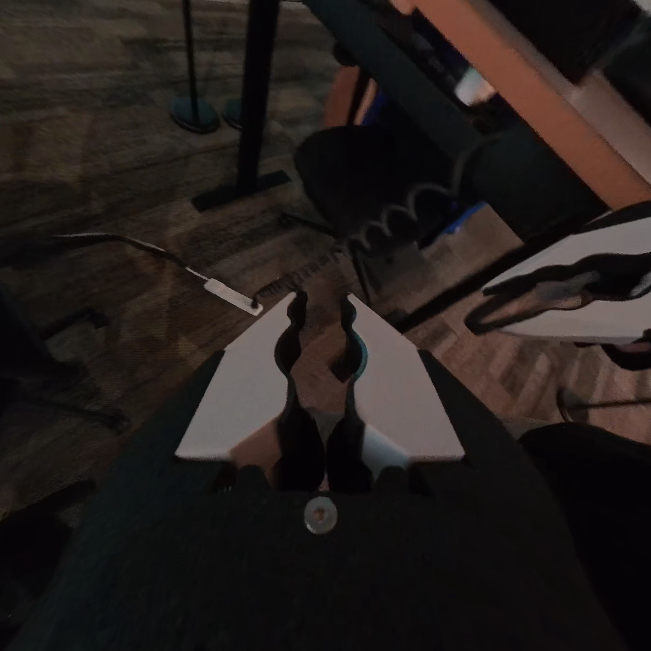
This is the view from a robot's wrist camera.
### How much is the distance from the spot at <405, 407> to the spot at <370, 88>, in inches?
76.3 in.

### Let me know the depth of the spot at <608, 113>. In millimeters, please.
309 mm.

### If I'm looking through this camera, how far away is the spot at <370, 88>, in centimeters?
148.6 cm.

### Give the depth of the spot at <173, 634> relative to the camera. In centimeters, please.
3.8 cm.

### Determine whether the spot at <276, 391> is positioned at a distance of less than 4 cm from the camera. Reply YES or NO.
NO.

